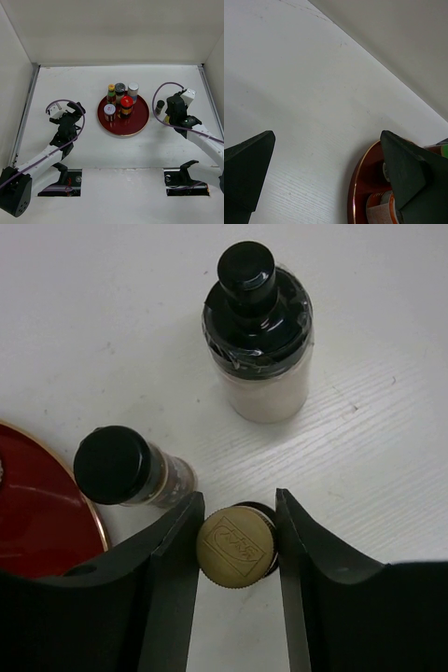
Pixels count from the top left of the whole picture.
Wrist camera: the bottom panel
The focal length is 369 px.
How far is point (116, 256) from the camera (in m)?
0.332
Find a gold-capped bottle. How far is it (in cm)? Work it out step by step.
Position in the image: (235, 547)
Edge pixels: (233, 504), (238, 587)
Span in pixels = sqrt((238 - 233)^2 + (587 - 504)^2) = 83 px
Real span ≈ 2.6 cm
Distance = focal length * real span / span in pixels = 369 * 2.6 / 83 = 11.6 cm
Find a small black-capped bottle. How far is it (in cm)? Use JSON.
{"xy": [124, 468], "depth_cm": 18.1}
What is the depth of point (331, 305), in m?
0.303
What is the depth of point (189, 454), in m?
0.291
